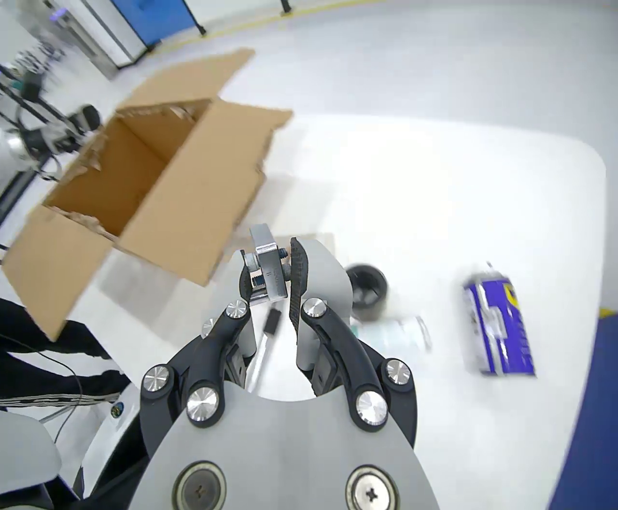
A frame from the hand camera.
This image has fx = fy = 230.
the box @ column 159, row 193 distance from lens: 269 mm.
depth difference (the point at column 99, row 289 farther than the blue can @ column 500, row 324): 274 mm.
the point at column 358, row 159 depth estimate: 393 mm.
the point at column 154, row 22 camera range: 3195 mm.
